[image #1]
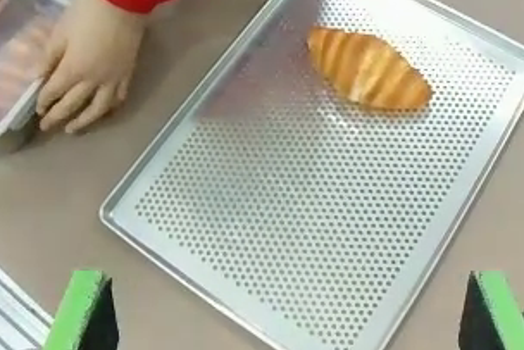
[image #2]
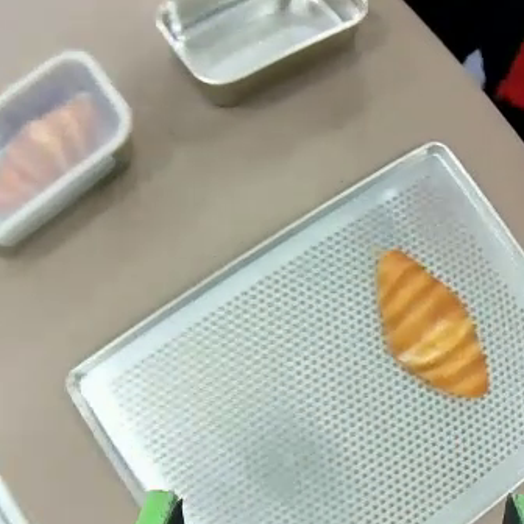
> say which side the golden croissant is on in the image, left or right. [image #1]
right
